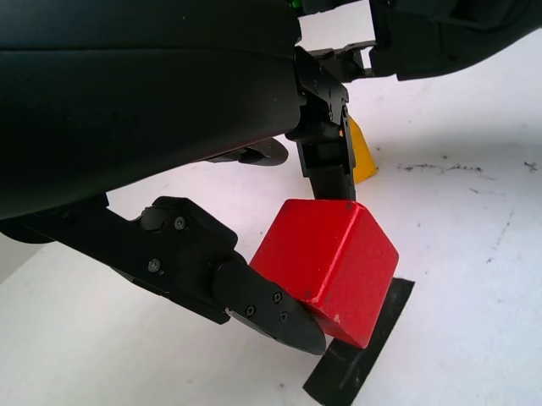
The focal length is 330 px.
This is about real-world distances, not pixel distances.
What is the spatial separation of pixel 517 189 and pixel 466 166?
4.1cm

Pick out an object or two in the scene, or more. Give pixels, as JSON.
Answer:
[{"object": "red block", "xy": [327, 259]}]

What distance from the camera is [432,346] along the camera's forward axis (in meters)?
0.18

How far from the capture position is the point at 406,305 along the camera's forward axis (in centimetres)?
20.3

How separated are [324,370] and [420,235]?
112 millimetres

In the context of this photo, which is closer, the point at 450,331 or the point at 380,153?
the point at 450,331

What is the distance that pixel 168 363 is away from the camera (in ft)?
0.84

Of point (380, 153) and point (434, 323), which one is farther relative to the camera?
point (380, 153)

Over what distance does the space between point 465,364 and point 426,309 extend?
34 mm

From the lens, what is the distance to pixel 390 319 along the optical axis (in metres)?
0.20

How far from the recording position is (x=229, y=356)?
23.4 cm

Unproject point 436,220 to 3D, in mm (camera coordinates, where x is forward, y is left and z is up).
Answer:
(236, -119, -14)

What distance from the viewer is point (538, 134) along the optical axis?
0.822 feet

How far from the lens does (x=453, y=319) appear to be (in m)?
0.19

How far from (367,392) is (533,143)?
0.22 meters

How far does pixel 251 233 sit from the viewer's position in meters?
0.31

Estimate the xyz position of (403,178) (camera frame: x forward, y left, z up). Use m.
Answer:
(0.279, -0.112, 0.018)

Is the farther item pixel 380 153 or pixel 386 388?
pixel 380 153
